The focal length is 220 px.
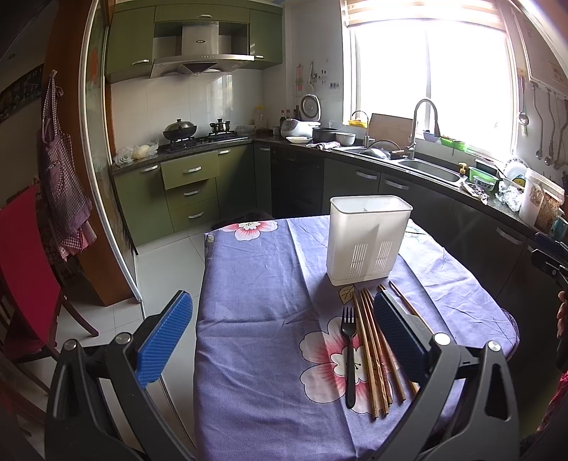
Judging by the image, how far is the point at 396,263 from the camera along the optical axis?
443 mm

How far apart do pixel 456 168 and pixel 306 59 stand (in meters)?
1.684

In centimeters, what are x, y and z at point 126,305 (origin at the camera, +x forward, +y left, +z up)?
(115.6, 106.0, -50.1)

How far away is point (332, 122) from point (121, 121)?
193.1 centimetres

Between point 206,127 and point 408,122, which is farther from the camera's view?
point 206,127

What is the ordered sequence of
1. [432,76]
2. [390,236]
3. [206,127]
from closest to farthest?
[390,236]
[432,76]
[206,127]

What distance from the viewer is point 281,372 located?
253 mm

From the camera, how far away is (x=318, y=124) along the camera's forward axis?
1.685m

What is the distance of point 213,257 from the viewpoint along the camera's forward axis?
1.585 ft

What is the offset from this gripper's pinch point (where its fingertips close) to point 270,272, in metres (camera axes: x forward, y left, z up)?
(0.309, 0.023, -0.047)

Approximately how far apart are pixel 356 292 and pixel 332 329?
9.8 centimetres

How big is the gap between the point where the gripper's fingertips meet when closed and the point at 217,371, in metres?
0.218

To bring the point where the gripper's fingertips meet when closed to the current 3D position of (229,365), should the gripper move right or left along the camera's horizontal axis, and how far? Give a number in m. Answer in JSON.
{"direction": "left", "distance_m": 0.074}

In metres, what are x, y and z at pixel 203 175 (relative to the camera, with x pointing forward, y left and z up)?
(1.637, 0.633, 0.458)

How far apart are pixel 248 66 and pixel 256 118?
65.7 centimetres

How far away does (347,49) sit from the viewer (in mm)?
1327

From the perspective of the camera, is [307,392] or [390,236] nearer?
[307,392]

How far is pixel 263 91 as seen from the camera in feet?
7.188

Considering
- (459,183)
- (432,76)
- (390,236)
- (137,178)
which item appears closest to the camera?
(390,236)

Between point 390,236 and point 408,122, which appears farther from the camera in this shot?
point 408,122

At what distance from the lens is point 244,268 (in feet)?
1.473

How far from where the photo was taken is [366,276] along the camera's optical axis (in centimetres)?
39.3

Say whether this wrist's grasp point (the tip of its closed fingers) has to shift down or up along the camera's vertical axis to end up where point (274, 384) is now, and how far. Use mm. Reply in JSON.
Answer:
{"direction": "down", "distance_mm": 166}

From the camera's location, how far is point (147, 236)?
5.394 feet

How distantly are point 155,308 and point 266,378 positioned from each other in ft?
4.138

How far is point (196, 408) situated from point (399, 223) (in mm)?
419

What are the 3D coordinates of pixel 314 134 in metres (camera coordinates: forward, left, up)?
(1.522, -0.244, 0.741)
